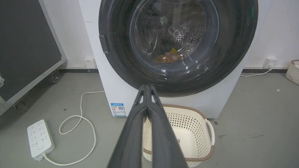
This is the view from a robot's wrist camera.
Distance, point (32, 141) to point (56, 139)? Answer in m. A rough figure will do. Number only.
0.12
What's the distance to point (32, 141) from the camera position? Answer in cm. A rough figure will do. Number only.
57
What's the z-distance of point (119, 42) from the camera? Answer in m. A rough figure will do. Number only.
0.40
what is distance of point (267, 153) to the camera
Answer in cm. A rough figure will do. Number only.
50
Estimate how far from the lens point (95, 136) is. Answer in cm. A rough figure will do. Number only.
61
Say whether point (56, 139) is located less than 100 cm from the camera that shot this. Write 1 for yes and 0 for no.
1
